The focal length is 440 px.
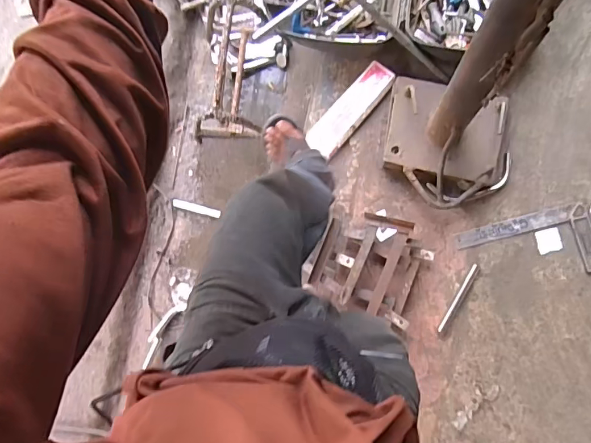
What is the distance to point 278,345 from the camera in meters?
0.462

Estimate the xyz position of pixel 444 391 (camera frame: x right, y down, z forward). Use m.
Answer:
(0.407, 0.466, 1.217)

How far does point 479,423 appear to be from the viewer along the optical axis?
1.195m

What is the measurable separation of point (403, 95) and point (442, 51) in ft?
0.494

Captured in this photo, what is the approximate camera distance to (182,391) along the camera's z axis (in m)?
0.404

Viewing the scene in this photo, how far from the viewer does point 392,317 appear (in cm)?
121.8

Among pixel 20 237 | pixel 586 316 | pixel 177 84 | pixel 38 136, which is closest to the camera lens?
pixel 20 237

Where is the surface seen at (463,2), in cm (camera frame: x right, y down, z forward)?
(48.1, -62.5, 126.8)

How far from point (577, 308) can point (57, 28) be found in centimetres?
133.8

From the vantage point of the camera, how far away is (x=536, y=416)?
118.5cm

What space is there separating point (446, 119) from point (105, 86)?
0.906 metres

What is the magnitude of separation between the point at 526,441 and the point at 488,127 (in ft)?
2.750

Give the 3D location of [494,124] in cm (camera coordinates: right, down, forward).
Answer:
(52.6, -25.6, 117.6)

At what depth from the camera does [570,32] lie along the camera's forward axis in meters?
1.241

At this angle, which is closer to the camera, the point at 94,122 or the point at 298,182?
the point at 94,122

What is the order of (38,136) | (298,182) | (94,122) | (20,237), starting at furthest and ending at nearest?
(298,182) > (94,122) > (38,136) > (20,237)

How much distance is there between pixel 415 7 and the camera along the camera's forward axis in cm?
125.6

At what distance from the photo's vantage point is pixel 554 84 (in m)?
1.244

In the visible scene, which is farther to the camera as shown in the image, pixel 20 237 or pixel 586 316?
pixel 586 316

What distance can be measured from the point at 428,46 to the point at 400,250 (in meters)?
0.552

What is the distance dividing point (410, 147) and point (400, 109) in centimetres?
10.7

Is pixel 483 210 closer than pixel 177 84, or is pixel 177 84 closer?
pixel 483 210

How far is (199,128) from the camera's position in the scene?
1.402m
